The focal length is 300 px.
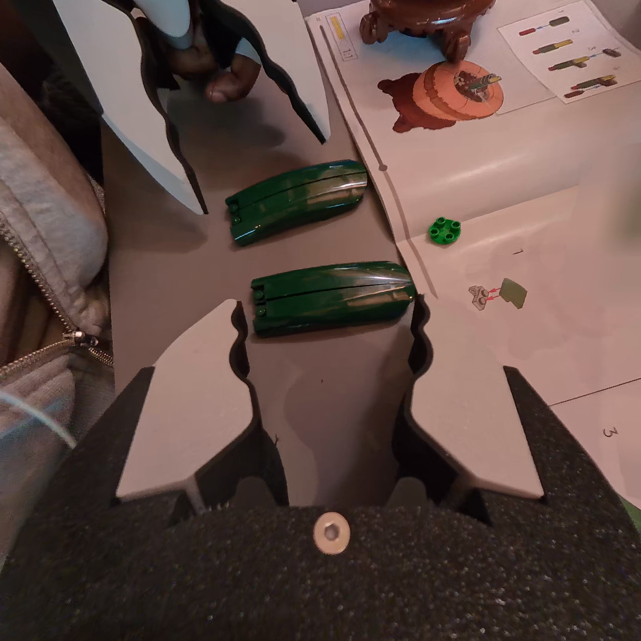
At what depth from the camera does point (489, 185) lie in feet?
0.529

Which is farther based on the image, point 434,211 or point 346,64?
point 346,64

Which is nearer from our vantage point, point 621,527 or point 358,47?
point 621,527

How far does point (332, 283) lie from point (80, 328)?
0.445 feet

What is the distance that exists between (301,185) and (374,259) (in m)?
0.057

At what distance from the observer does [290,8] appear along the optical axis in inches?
5.52

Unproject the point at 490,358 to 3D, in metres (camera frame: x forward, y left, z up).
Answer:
(0.089, -0.052, -0.011)

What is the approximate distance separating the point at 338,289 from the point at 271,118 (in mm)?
137

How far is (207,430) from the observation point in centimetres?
7.1

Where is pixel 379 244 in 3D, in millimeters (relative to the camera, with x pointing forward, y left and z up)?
(166, -33, 43)

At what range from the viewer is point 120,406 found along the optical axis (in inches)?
3.07

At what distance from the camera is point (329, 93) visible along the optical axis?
0.203 metres

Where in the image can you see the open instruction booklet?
(560, 273)

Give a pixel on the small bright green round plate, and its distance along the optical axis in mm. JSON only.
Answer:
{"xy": [444, 230], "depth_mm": 158}

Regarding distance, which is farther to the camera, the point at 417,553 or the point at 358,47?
the point at 358,47

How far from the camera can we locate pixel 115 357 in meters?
0.170

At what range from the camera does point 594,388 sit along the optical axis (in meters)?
0.129

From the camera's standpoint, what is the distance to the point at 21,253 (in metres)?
0.139

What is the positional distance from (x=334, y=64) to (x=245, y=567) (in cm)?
26.8
